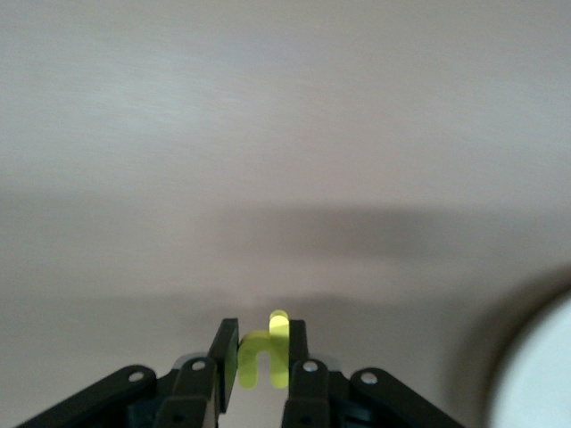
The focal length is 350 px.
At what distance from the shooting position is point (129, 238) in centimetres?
21.0

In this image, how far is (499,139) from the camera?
8.00 inches

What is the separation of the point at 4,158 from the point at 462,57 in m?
0.274

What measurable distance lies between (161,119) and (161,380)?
0.142m

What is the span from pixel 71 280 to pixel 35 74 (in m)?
0.123

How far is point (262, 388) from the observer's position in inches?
8.92

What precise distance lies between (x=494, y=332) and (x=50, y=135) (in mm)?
299

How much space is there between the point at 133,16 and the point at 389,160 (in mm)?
167

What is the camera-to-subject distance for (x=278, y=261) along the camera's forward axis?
0.213 m

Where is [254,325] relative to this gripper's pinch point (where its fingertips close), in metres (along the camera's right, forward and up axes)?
(-0.010, 0.056, -0.011)

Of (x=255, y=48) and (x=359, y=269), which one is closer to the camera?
(x=255, y=48)

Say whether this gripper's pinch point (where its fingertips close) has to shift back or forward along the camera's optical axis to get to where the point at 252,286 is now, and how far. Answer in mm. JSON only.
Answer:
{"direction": "forward", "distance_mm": 52}

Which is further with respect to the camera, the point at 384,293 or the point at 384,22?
the point at 384,293

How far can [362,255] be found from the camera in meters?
0.213

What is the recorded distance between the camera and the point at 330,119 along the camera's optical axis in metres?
0.200

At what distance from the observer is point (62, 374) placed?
0.733 ft

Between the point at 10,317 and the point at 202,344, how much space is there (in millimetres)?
122

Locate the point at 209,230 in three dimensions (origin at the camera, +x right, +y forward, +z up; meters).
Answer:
(-0.048, 0.210, -0.009)

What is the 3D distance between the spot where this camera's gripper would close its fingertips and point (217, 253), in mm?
69

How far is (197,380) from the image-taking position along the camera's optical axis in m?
0.110

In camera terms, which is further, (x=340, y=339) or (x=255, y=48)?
(x=340, y=339)

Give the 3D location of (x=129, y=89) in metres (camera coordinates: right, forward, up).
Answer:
(-0.091, 0.197, 0.072)

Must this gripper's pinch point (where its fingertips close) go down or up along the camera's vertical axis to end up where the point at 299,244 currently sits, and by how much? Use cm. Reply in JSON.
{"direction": "up", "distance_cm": 4.2}

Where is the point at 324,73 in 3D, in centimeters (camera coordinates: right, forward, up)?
(2.1, 19.7, 8.1)

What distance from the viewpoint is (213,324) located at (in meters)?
0.219
